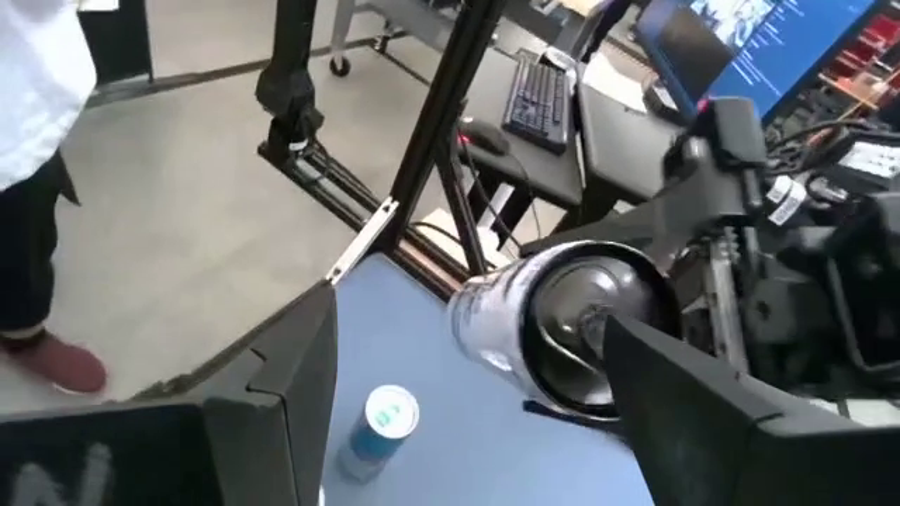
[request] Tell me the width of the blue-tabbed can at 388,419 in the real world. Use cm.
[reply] 4.4 cm
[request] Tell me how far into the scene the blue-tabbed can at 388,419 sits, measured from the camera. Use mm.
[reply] 421 mm
